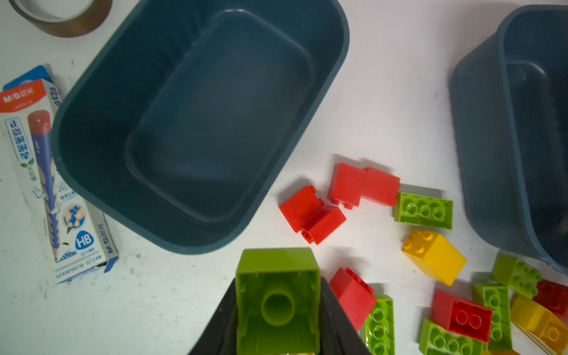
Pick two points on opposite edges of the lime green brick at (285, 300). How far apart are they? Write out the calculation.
Physical size ~ 3.2 cm
Opposite edges: (236, 302), (319, 300)
Size in the image = sqrt((319 - 236)**2 + (302 - 300)**2) = 83 px
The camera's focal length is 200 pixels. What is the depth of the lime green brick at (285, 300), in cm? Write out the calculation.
Distance = focal length * physical size / size in the image = 200 * 3.2 / 83 = 7.7 cm
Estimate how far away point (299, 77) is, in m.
0.233
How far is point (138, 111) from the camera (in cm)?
20.5
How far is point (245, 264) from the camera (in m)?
0.080
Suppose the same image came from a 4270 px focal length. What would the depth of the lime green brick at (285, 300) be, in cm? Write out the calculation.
Distance = focal length * physical size / size in the image = 4270 * 3.2 / 83 = 164.6 cm
